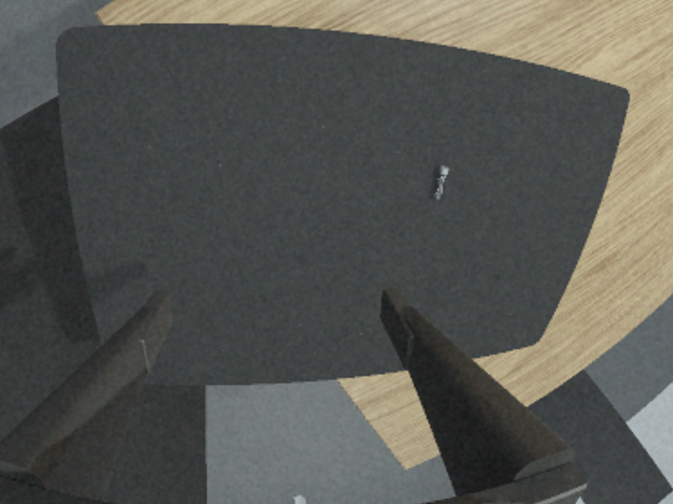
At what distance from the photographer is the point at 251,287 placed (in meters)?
0.308

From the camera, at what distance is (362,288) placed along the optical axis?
335 millimetres

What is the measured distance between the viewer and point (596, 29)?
26.3 cm

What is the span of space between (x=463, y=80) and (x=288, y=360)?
0.899ft

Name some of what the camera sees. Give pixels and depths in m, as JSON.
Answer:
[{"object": "bolt", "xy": [441, 180], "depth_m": 0.291}]

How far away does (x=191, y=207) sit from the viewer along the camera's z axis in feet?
0.855

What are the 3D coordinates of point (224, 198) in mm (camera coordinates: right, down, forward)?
(-75, -35, 263)

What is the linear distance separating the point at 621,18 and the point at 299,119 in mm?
308

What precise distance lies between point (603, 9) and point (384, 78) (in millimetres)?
221

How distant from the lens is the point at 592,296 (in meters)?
0.452

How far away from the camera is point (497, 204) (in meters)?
0.325

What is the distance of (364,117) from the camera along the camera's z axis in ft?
0.841

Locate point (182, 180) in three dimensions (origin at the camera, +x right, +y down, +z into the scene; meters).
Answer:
(-0.100, -0.045, 0.249)

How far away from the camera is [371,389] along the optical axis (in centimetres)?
42.1
